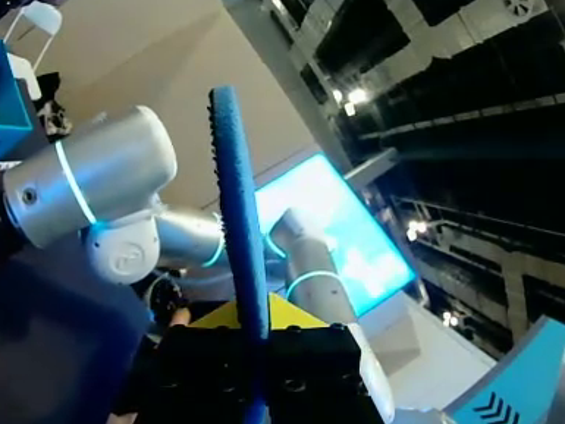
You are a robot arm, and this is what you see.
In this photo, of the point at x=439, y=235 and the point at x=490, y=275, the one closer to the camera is the point at x=490, y=275.
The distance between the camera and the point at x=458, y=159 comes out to 5.64 m.
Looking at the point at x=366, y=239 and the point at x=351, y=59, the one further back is the point at x=351, y=59.
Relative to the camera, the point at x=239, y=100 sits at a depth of 2.27 m.
